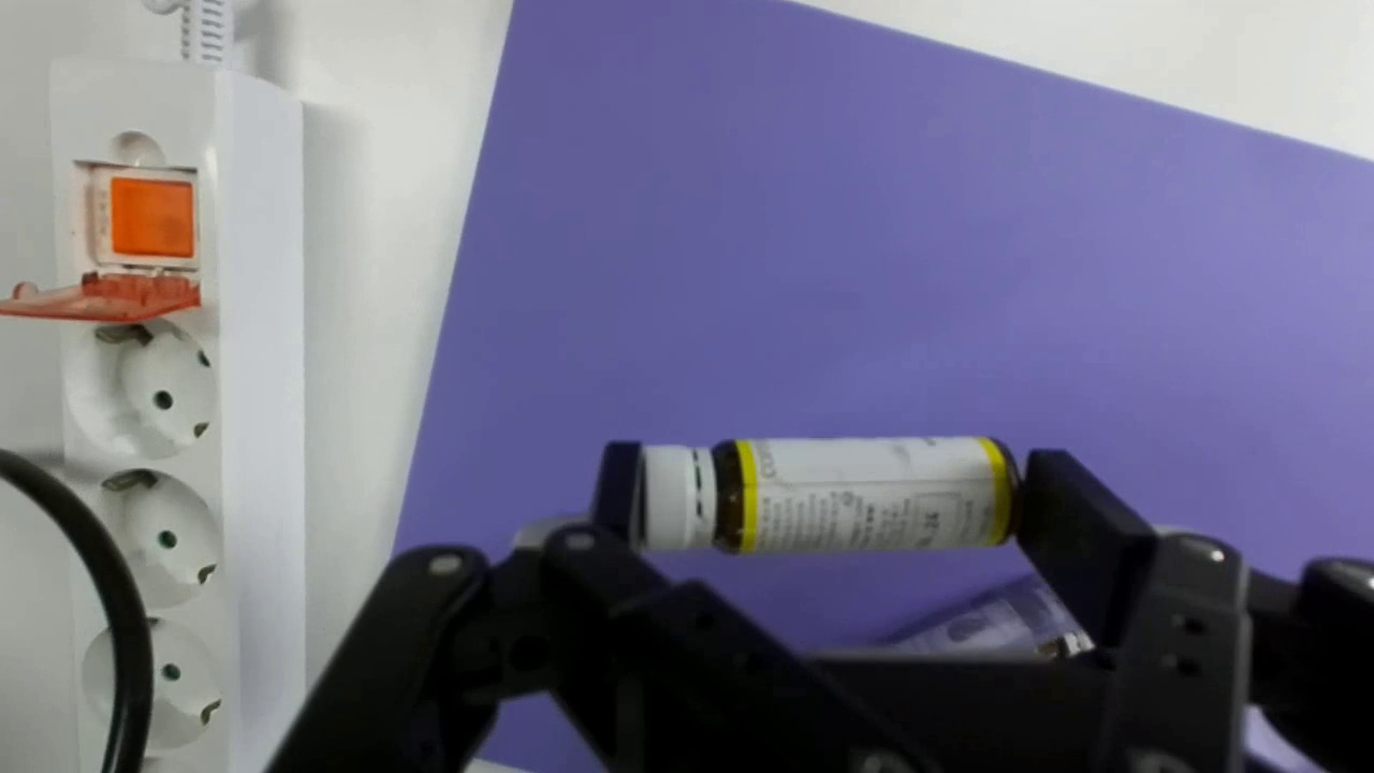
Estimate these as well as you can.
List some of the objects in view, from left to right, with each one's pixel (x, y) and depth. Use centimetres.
white power strip: [178, 189], 21.2 cm
purple sheet: [690, 221], 24.7 cm

